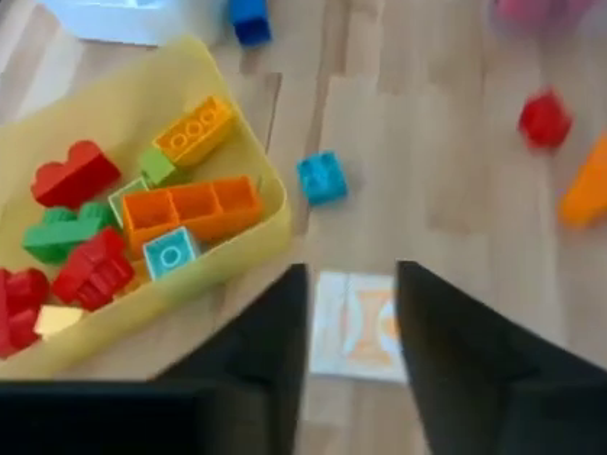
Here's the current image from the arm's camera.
[request] Please report the distance between the lens and the blue block at (323, 181). Round it.
[reply] Roughly 36 centimeters.
[request] I'm about to grab the blue block at (323, 181). How wide is it? Round it.
[reply] Roughly 3 centimeters.
[request] Which one is less deep in the scene, the red block at (68, 181) or the teal die at (171, 251)?
[reply] The teal die.
[request] Distance of the blue block at (323, 181) relative to the red block at (68, 181)? Round it.
[reply] Roughly 21 centimeters.
